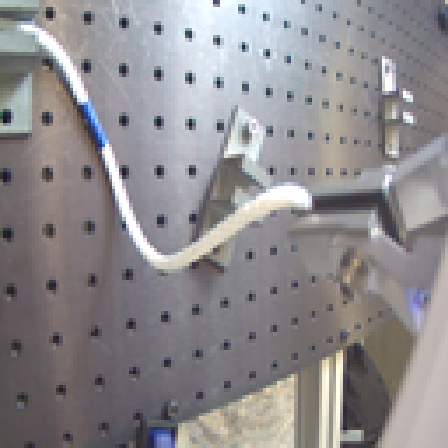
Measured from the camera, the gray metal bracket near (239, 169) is 9.3 inches away.
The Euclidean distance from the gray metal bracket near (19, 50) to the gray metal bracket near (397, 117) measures 14.6 inches.
